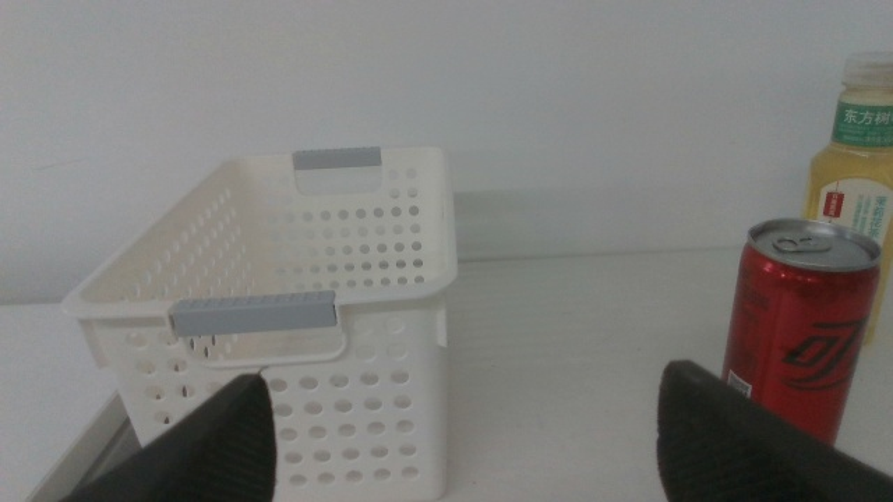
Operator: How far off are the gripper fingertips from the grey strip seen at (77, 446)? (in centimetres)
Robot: About 39.0 cm.
